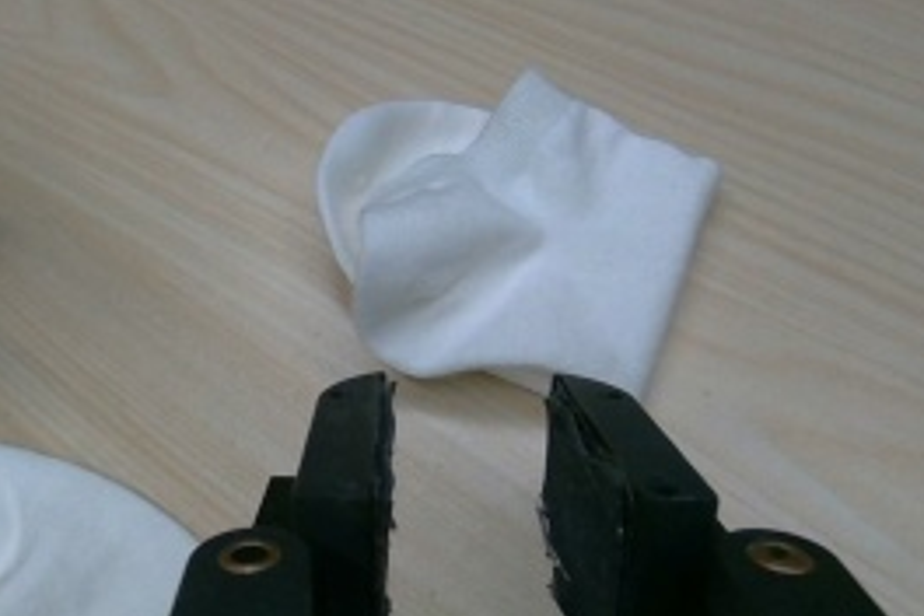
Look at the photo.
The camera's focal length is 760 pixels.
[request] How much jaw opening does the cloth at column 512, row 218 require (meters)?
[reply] ~0.094 meters
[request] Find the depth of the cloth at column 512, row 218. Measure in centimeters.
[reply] ~18.8 centimeters
